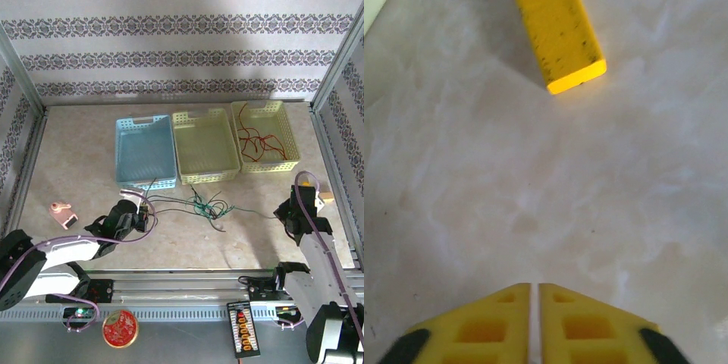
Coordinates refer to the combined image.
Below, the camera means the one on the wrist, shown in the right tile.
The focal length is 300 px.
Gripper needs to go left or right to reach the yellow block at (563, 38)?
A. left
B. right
B
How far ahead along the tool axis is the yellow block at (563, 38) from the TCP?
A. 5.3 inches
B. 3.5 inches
B
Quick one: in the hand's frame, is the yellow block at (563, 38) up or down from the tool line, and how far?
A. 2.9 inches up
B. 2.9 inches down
A
